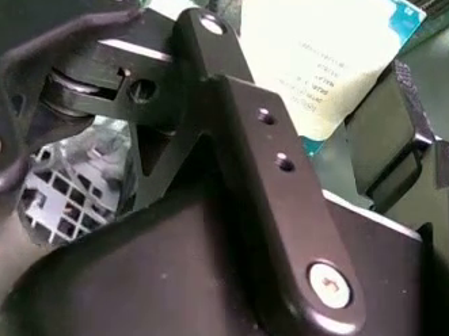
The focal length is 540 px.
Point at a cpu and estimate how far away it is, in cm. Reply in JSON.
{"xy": [335, 4], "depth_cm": 12.7}
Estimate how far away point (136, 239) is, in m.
0.062
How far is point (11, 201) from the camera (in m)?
0.063
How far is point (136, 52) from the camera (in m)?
0.096
